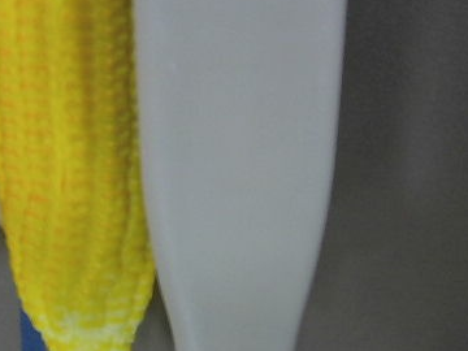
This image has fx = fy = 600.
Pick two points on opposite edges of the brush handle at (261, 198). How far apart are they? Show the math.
Physical span ≈ 3.0 cm
Endpoints: (146, 198), (326, 198)
Apparent span = 326 - 146 = 180 px
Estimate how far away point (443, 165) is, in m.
0.15
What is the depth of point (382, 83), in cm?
15.0
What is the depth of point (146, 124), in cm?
9.6
